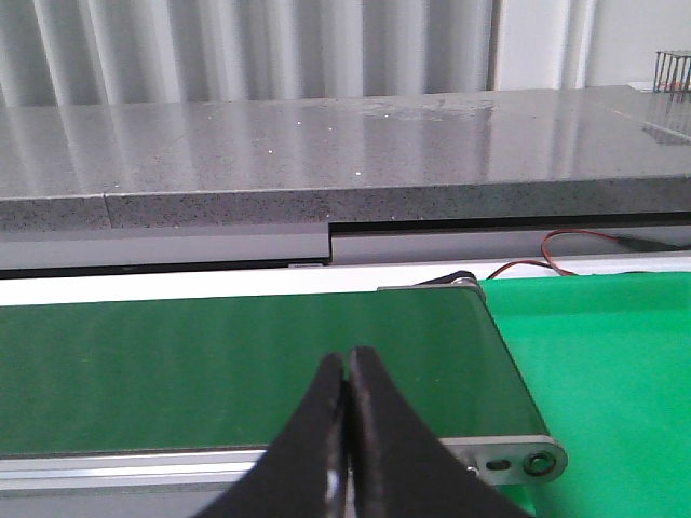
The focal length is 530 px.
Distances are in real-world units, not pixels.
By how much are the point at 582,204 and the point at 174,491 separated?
1.551 feet

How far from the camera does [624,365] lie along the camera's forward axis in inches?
16.42

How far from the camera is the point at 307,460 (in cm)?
7.3

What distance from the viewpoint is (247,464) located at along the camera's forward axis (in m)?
0.26

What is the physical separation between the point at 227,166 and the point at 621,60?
33.36 inches

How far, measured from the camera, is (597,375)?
0.41 metres

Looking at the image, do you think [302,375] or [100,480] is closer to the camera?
[100,480]

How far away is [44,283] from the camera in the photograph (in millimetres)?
583

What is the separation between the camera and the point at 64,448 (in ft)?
0.88

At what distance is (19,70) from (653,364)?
3.677ft

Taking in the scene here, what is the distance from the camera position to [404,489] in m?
0.07

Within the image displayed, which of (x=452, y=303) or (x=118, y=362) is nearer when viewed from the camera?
(x=118, y=362)

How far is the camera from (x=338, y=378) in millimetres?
98

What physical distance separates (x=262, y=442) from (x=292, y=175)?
37.4 centimetres

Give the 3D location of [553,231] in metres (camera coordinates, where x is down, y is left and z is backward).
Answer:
(-0.017, -0.233, -0.588)

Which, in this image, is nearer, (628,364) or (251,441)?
(251,441)

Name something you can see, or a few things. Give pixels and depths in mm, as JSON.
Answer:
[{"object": "bright green mat", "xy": [606, 367], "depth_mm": 416}, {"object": "belt", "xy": [239, 367], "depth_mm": 323}]

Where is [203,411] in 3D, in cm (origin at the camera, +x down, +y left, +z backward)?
(8.9, 7.5, -28.8)
